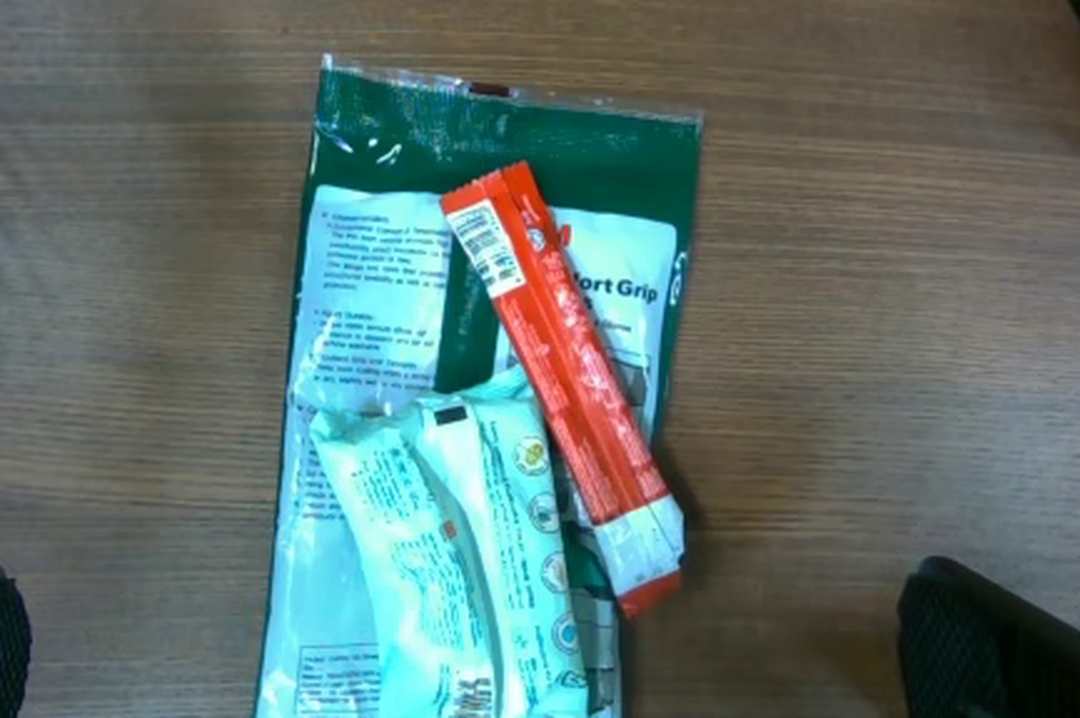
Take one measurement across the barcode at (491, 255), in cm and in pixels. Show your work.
Actual size ≈ 3.1 cm
Edges: (467, 208), (509, 290)
Apparent size = √((509 - 467)² + (290 - 208)²) = 92 px
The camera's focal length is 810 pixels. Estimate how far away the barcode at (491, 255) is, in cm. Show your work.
Depth = focal length · actual size / apparent size = 810 · 3.1 / 92 = 27.3 cm
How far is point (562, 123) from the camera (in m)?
0.29
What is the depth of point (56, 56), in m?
0.29
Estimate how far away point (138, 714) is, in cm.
28.5
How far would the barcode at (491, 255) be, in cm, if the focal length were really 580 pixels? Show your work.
Depth = focal length · actual size / apparent size = 580 · 3.1 / 92 = 19.5 cm
